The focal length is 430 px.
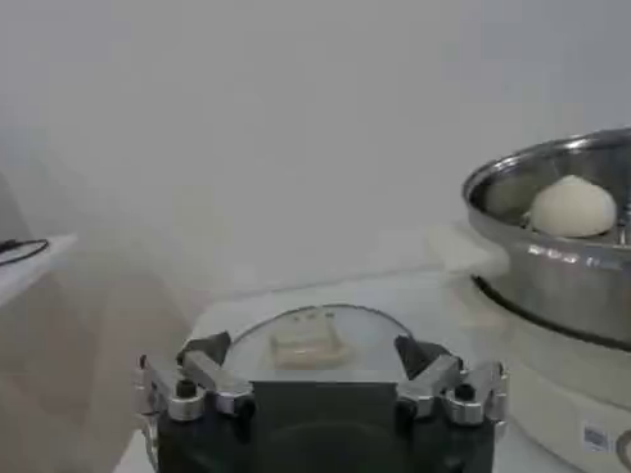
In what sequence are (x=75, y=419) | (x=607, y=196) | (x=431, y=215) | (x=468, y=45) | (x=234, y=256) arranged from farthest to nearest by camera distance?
(x=75, y=419) → (x=234, y=256) → (x=431, y=215) → (x=468, y=45) → (x=607, y=196)

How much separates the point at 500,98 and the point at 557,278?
1.362ft

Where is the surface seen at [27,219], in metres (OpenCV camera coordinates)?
(-0.560, -0.034, 0.791)

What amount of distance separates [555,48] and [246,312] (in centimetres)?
61.2

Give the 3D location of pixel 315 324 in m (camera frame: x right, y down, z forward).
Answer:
(-0.001, 0.125, 0.602)

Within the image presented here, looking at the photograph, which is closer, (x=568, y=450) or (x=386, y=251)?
(x=568, y=450)

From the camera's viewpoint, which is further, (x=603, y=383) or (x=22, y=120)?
(x=22, y=120)

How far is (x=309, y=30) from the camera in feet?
2.028

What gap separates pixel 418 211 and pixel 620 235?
0.318 metres

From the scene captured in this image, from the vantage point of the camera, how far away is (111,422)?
986 mm

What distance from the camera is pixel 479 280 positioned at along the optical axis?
0.389m

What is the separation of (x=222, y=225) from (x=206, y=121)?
183mm

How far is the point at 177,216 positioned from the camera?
29.81 inches

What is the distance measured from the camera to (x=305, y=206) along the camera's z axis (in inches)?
28.52

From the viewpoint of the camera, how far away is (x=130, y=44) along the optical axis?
650mm

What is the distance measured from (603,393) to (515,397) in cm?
9.2

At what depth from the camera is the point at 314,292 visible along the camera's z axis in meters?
0.754

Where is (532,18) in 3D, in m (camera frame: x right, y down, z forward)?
(0.287, -0.289, 0.574)

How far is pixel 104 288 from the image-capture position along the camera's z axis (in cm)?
83.6

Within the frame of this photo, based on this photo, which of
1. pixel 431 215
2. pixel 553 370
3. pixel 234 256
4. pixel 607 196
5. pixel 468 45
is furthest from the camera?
pixel 234 256

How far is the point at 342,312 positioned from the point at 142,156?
1.419ft

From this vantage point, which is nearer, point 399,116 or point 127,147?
point 399,116

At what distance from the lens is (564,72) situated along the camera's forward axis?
0.599 m
